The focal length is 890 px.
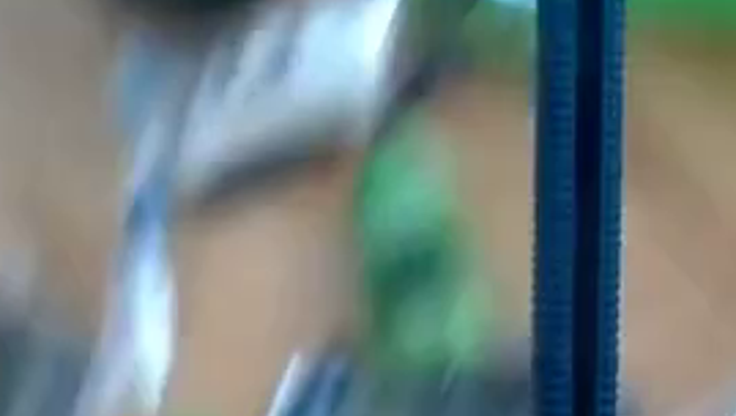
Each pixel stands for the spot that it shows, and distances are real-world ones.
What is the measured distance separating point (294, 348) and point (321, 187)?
0.244ft

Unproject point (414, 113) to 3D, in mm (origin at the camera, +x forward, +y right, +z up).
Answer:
(375, 21, 38)

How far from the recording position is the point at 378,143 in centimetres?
36.1

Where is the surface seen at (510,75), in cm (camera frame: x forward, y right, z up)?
(36.4, 5.9, 5.4)

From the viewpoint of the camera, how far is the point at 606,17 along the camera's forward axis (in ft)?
0.320

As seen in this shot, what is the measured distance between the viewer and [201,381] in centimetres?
31.5

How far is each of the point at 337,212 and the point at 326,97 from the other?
1.81 inches

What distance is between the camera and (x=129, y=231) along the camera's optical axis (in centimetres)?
37.1

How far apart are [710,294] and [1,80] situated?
1.156ft

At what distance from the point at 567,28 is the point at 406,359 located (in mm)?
182

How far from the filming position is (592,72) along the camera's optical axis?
0.320 feet

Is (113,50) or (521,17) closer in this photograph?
(521,17)

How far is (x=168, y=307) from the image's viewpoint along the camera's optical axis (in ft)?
1.115

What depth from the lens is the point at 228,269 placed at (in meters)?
0.346

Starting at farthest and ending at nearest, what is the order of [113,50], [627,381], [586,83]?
[113,50], [627,381], [586,83]

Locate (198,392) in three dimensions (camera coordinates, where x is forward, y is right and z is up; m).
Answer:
(0.312, -0.057, -0.064)

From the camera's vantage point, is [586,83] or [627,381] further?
[627,381]

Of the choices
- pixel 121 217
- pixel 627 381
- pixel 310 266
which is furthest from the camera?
pixel 121 217

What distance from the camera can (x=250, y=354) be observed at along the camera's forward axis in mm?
316

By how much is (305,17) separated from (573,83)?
12.98 inches

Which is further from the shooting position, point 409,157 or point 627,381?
point 409,157

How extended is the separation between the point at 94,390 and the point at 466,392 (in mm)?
135

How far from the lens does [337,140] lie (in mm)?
364
